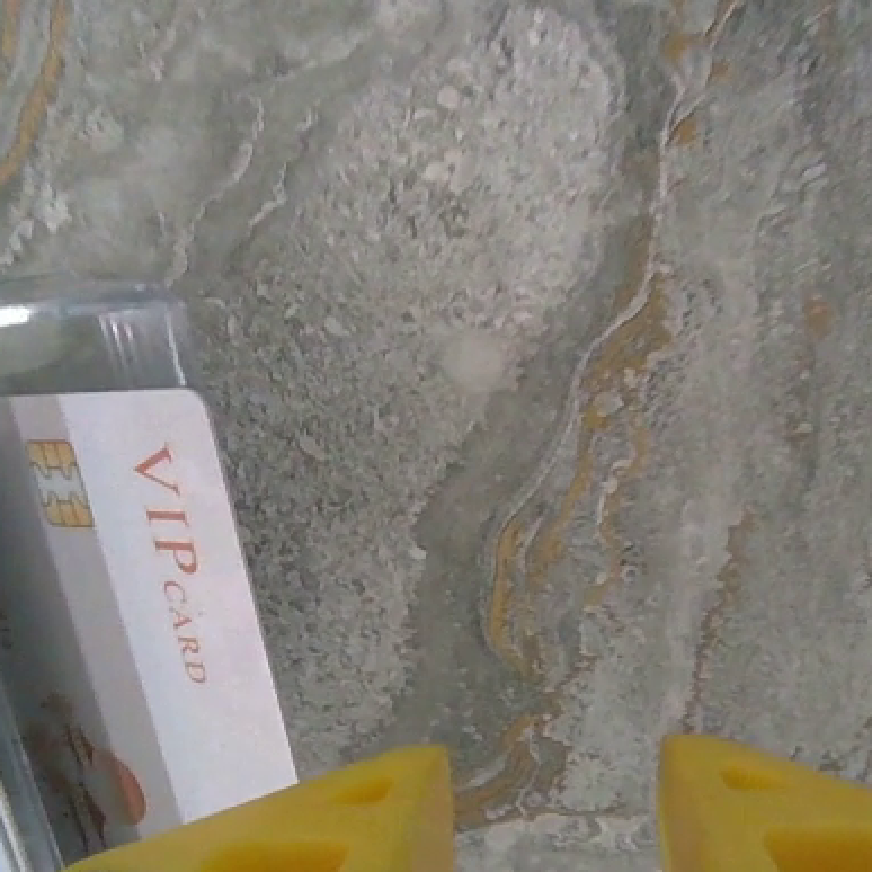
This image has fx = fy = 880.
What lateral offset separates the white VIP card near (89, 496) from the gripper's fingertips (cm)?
It's 5.6 cm left.
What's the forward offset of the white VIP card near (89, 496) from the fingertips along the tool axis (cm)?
Looks like 2.4 cm.
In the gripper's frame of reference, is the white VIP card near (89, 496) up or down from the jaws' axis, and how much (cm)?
The gripper should go 2.1 cm up.
